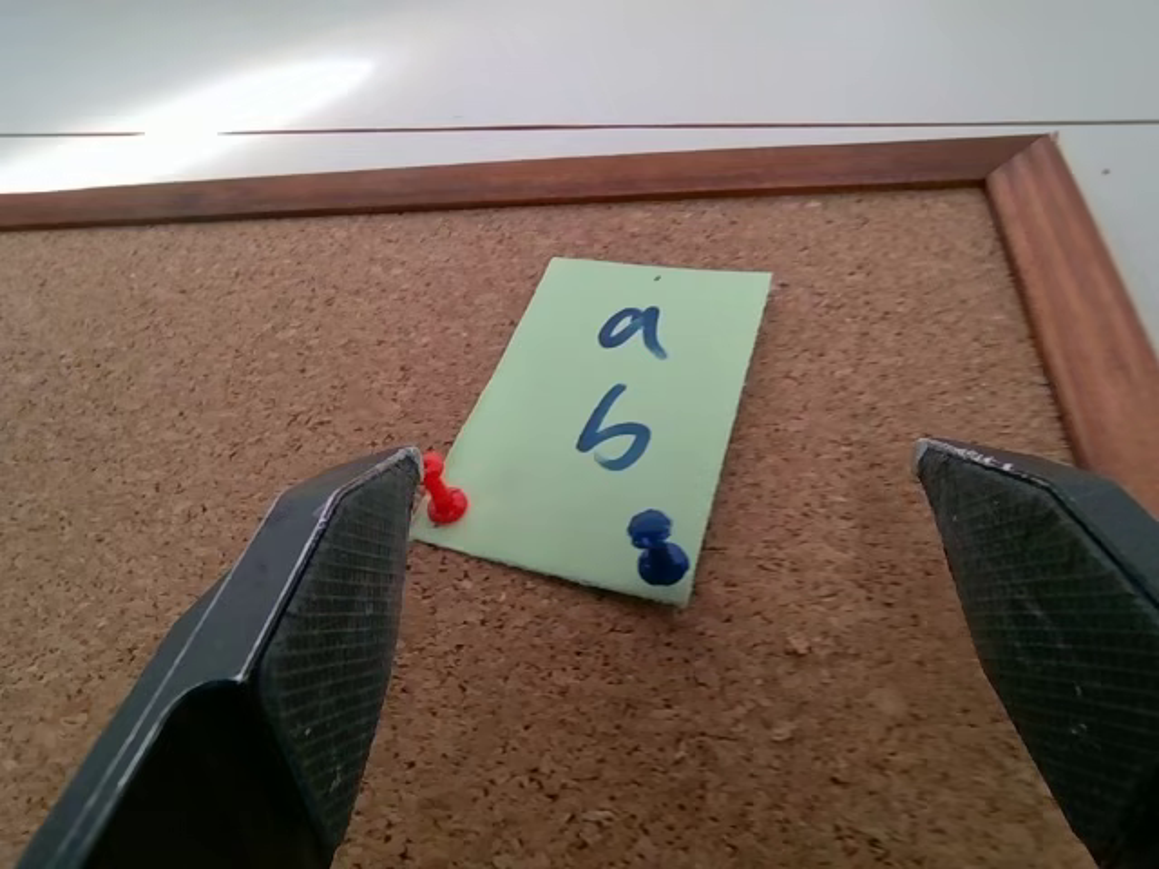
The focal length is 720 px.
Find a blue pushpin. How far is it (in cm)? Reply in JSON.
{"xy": [660, 549], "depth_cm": 11.8}
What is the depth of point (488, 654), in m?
0.12
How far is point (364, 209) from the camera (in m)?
0.20
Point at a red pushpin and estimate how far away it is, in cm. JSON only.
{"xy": [439, 495], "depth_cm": 12.9}
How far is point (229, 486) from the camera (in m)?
0.14
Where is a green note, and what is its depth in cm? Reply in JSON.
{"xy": [609, 428], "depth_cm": 14.0}
